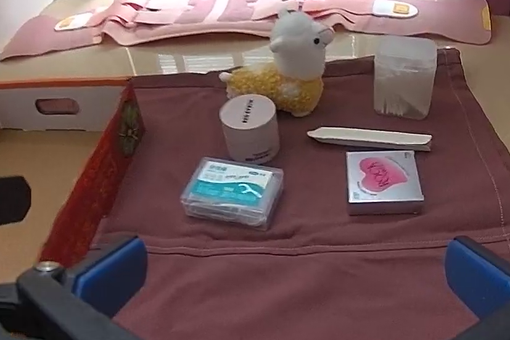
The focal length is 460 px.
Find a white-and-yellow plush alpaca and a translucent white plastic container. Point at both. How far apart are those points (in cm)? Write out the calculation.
White-and-yellow plush alpaca: pixel (292, 81), depth ≈ 48.6 cm
Translucent white plastic container: pixel (402, 62), depth ≈ 46.3 cm
Offset across the image ≈ 11.5 cm
Depth offset = 48.6 − 46.3 = 2.3 cm
Straight-line distance = √(offset across the image² + depth offset²) = √(11.5² + 2.3²) = 11.7 cm
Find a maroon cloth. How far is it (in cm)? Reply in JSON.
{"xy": [323, 287], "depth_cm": 35.2}
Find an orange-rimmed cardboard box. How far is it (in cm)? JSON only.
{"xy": [69, 137], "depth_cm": 50.7}
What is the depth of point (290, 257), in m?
0.38
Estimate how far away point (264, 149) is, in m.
0.46
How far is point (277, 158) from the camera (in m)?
0.47
